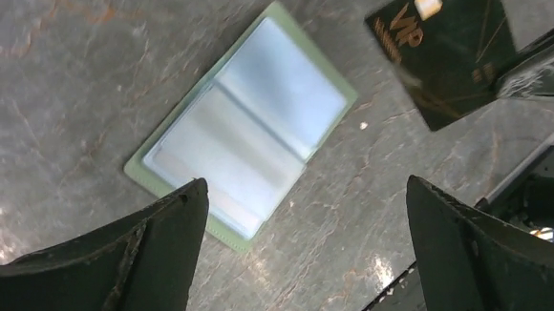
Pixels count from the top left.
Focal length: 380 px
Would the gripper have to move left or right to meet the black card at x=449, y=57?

Right!

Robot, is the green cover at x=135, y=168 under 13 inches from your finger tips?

yep

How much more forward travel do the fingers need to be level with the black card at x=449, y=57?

About 2.4 inches, forward only.

